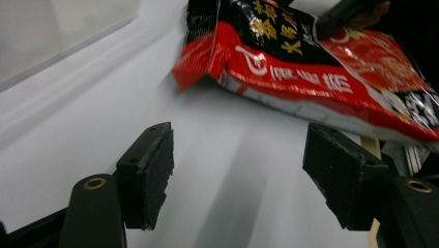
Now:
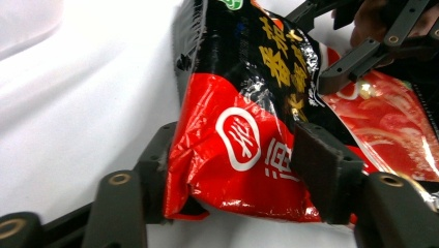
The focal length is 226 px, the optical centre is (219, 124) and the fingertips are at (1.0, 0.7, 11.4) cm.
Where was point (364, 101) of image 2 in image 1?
[353, 42]
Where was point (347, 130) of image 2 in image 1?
[336, 61]
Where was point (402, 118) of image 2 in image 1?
[382, 51]
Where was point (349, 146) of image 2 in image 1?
[335, 66]
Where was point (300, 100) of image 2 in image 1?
[296, 42]
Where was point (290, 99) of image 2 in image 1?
[283, 45]
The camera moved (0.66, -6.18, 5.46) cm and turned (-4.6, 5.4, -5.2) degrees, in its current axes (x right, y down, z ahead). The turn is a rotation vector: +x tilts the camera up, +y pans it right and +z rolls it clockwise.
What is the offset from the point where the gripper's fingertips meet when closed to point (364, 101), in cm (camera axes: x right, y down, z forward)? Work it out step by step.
Match in image 1: (353, 42)
Lens distortion: small
With the camera's turn undone = (353, 42) rotated by (4.6, -5.4, 5.2) degrees = (337, 37)
Shift in y = 37 − 101 = -64 px
Pixels from centre = 37 − 124 = -87 px
Depth = (focal length × move down − pixels from centre × move ahead) / shift = (226 × (-6.18) − (-87) × 5.46) / (-64) = (-1396.68 − (-475.02)) / (-64) = -921.66 / (-64) = 14.4 cm
Right of the camera = (x − centre x) × depth / focal length = (364 − 219) × 14.4 / 226 = 9.2 cm
Down from the camera = (y − centre y) × depth / focal length = (101 − 124) × 14.4 / 226 = -1.5 cm
Offset = (right, down, depth) − fingertips = (9.2, -1.5, 14.4) − (1.0, 0.7, 11.4) = (8.2, -2.2, 3.0) cm
If I closed now, would that point be between the fingertips? no
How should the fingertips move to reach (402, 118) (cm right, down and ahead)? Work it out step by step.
Match in image 1: (382, 51)
Lens distortion: small
With the camera's turn undone = (382, 51) rotated by (4.6, -5.4, 5.2) degrees = (362, 49)
Shift in y = 49 − 118 = -69 px
Pixels from centre = 49 − 124 = -75 px
Depth = (focal length × move down − pixels from centre × move ahead) / shift = (226 × (-6.18) − (-75) × 5.46) / (-69) = (-1396.68 − (-409.5)) / (-69) = -987.18 / (-69) = 14.3 cm
Right of the camera = (x − centre x) × depth / focal length = (402 − 219) × 14.3 / 226 = 11.6 cm
Down from the camera = (y − centre y) × depth / focal length = (118 − 124) × 14.3 / 226 = -0.4 cm
Offset = (right, down, depth) − fingertips = (11.6, -0.4, 14.3) − (1.0, 0.7, 11.4) = (10.6, -1.1, 2.9) cm
If I closed now, would that point be between the fingertips? no
